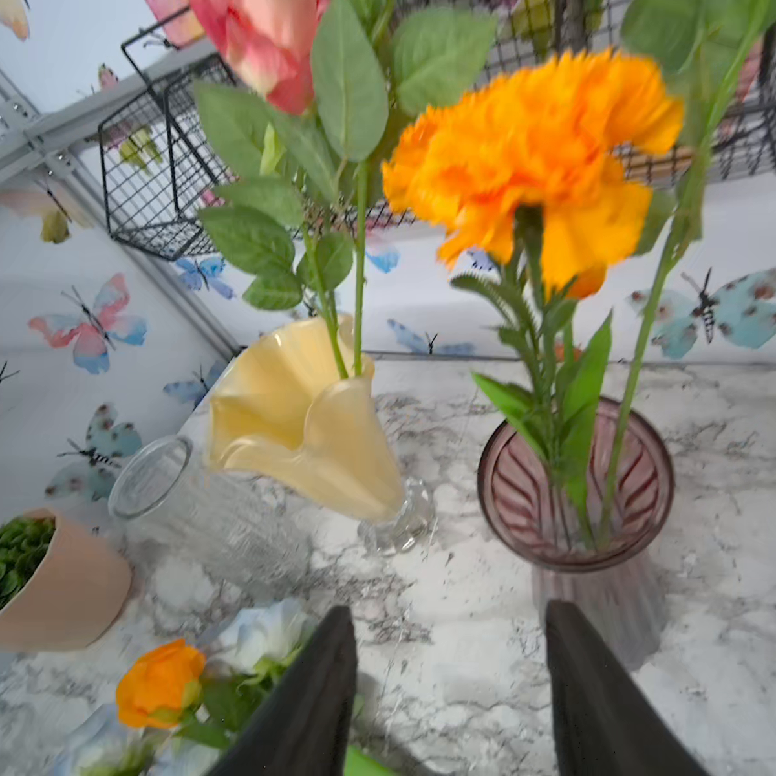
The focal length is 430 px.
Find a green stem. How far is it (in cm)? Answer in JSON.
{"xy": [361, 171], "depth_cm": 22.1}
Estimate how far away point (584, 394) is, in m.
0.204
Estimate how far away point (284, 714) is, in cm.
6.5
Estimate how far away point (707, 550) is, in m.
0.373
